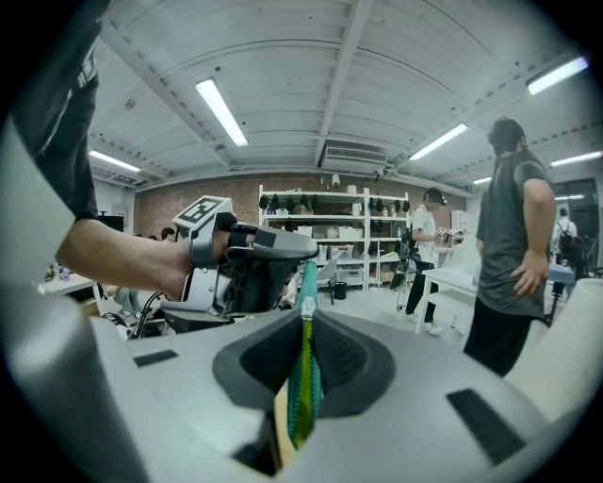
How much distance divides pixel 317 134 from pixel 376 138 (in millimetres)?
1158

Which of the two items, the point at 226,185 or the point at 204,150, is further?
the point at 226,185

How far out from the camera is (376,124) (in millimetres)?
1888

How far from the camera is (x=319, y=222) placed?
3.047 m

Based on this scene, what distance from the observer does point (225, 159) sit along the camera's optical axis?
2805 mm

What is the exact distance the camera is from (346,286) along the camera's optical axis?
246.9 centimetres

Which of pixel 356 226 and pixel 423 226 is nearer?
pixel 423 226

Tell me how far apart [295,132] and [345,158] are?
1.114m

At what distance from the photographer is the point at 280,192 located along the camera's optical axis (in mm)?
2524

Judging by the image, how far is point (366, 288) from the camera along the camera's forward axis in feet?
8.757

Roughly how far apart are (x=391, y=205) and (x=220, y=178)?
164.68 inches

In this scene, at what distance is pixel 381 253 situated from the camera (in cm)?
284.2

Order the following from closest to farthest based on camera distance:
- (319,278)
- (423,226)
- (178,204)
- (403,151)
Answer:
(423,226) < (319,278) < (403,151) < (178,204)

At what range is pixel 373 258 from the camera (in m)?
2.702

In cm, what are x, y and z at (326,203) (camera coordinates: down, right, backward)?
(-83.8, 47.7, -313.6)

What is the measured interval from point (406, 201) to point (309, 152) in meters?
2.406

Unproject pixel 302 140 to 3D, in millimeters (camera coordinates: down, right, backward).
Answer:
(-1991, -48, -2489)
